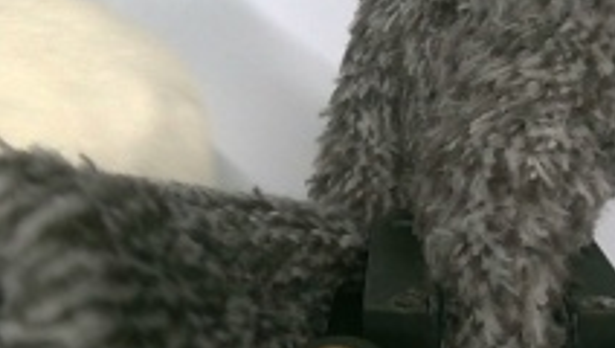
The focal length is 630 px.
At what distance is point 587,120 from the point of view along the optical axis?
0.090m

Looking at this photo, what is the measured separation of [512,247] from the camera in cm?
7.9

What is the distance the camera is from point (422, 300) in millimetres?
78

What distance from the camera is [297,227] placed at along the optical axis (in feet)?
0.344

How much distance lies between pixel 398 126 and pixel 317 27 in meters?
0.140

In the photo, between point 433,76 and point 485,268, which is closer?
point 485,268

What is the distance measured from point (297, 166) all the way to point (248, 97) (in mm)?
34

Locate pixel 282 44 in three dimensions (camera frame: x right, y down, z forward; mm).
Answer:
(-8, -48, 248)

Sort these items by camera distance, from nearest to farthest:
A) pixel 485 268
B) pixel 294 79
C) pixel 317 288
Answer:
pixel 485 268, pixel 317 288, pixel 294 79

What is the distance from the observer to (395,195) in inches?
4.34

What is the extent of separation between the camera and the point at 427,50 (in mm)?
113

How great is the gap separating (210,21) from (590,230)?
20.0cm

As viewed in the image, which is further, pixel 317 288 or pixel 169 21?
pixel 169 21

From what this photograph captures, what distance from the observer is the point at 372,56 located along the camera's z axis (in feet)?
0.407

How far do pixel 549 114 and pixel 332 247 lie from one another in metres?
0.042

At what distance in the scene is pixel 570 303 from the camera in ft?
0.245

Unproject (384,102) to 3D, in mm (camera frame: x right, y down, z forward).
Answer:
(15, -13, 120)

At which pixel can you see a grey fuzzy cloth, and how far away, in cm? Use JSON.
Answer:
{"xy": [506, 137], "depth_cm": 8.9}
